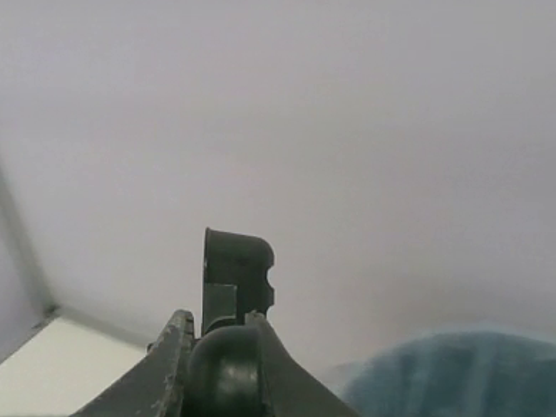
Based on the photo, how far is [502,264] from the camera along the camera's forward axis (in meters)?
0.521

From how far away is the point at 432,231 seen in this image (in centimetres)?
54.0

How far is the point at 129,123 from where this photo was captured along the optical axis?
0.671 meters

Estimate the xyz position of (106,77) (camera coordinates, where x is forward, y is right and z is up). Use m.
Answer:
(0.653, -0.203, 0.154)

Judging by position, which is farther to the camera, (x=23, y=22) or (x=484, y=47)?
(x=23, y=22)

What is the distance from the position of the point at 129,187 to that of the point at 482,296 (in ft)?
1.473

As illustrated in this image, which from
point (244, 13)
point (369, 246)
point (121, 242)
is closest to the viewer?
point (244, 13)

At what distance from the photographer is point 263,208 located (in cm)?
63.1

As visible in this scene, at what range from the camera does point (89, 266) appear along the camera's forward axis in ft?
2.860

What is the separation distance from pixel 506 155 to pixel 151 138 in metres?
0.390

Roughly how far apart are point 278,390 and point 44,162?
0.789 metres

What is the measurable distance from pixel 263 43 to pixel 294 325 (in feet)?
1.130

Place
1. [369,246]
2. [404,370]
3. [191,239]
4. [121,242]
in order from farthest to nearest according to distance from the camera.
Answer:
1. [121,242]
2. [191,239]
3. [369,246]
4. [404,370]

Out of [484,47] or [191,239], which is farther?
[191,239]

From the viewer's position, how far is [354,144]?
53.9 centimetres

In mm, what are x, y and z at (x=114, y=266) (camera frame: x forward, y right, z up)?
(836, -253, -90)

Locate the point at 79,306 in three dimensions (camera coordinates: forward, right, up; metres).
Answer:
(0.955, -0.356, -0.175)

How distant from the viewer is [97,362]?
33.43 inches

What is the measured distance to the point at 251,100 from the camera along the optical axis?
572 mm

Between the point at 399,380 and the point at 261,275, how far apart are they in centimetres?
28.2

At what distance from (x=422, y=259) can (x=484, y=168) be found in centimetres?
11.3

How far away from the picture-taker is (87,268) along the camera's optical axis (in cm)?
87.7

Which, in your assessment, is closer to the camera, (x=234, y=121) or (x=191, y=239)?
(x=234, y=121)
